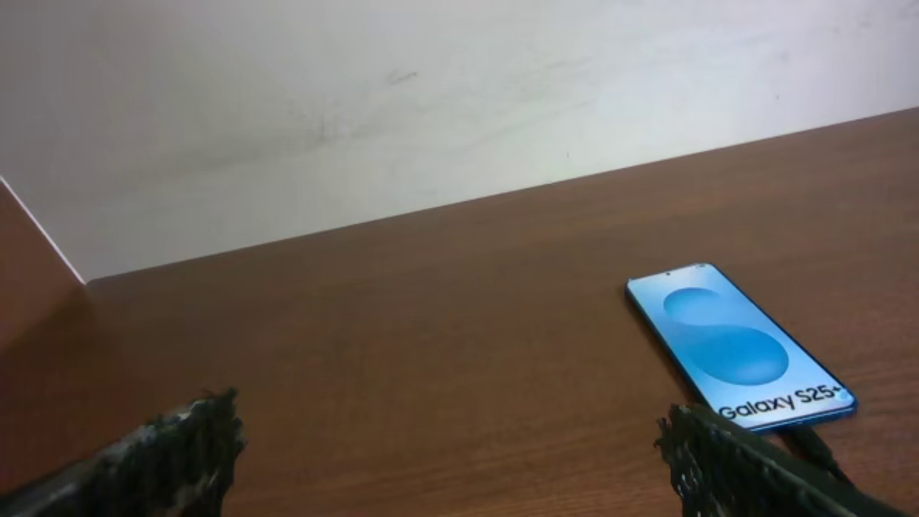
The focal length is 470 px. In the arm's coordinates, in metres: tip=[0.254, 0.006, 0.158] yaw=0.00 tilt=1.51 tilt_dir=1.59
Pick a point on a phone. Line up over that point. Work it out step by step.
Phone: pixel (761, 381)
Where the gripper would land: below the picture
Gap right in the picture ≈ 0.149 m
Gap up in the picture ≈ 0.140 m
Picture right, in the arm's axes = (cos(yaw), sin(yaw)) = (cos(0.00), sin(0.00)) = (1.000, 0.000)
Picture up, in the arm's axes = (-sin(yaw), cos(yaw)) = (0.000, 1.000)
Move = gap right × picture right + gap up × picture up = 0.149 × (1.000, 0.000) + 0.140 × (0.000, 1.000) = (0.149, 0.140) m
Goal = tip + move = (0.254, 0.006) + (0.149, 0.140) = (0.403, 0.146) m
Distance to move = √(0.149² + 0.140²) = 0.204 m
Already lined up (within 0.02 m)? 0.204 ≥ 0.02, so no
